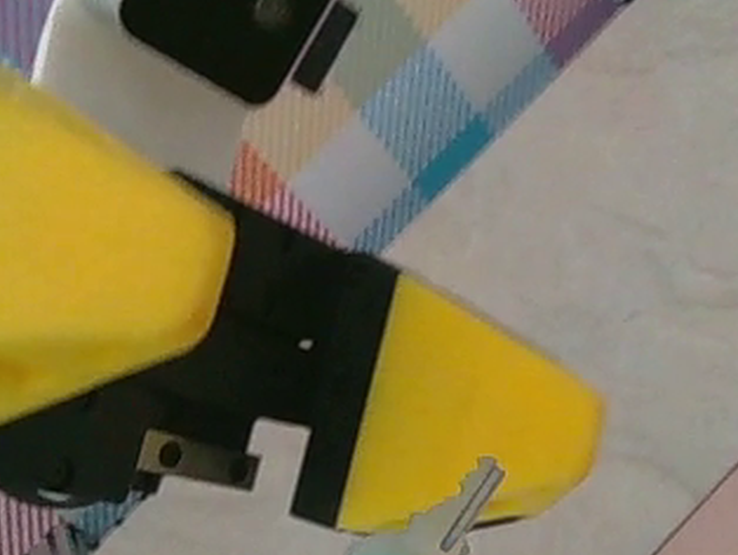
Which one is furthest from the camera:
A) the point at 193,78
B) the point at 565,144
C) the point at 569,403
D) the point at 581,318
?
the point at 565,144

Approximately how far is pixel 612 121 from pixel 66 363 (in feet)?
2.136

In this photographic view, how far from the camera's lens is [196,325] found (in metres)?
0.102

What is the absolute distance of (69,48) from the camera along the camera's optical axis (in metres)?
0.181

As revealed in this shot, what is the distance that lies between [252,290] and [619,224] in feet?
1.530

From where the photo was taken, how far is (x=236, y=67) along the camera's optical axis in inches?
7.59

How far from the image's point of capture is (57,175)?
102mm

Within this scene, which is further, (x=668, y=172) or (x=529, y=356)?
(x=668, y=172)

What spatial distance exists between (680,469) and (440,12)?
1.579 ft

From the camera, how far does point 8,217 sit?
10.0 cm

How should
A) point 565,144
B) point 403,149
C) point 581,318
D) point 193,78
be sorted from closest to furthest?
point 193,78, point 581,318, point 565,144, point 403,149

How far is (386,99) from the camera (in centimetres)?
81.5

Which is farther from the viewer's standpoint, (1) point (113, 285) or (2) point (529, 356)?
(2) point (529, 356)

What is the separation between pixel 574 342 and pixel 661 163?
0.498ft

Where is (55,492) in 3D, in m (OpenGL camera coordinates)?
(-0.058, -0.040, -0.168)

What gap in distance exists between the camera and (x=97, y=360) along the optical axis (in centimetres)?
10.4

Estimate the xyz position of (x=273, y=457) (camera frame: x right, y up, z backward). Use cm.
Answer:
(-7.1, -13.4, -68.2)

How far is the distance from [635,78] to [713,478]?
1.200 ft

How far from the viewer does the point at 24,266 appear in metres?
0.100

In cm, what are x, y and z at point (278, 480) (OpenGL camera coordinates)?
(-6.5, -14.7, -65.9)

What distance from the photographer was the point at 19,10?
0.663m

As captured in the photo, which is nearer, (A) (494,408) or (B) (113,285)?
(B) (113,285)

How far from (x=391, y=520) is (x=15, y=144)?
0.115 metres
